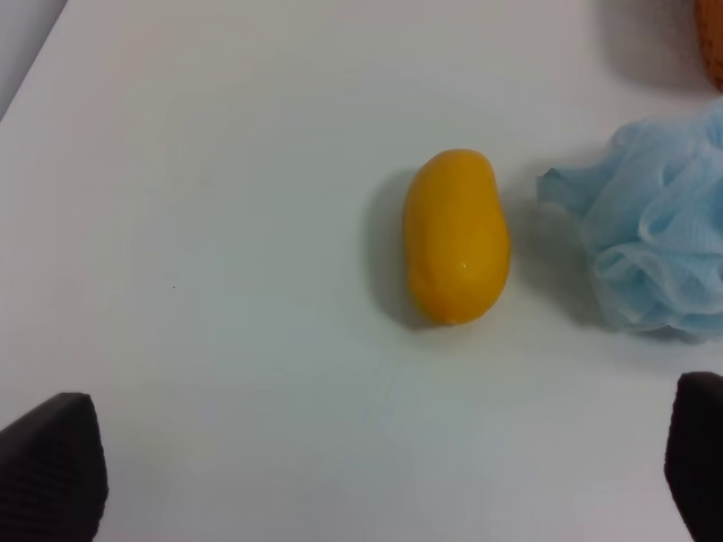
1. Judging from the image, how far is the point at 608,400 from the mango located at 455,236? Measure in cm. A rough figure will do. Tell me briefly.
About 10 cm, straight-line.
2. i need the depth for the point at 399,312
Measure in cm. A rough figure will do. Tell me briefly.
33 cm, roughly.
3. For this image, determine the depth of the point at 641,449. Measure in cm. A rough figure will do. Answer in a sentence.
That's 30 cm.
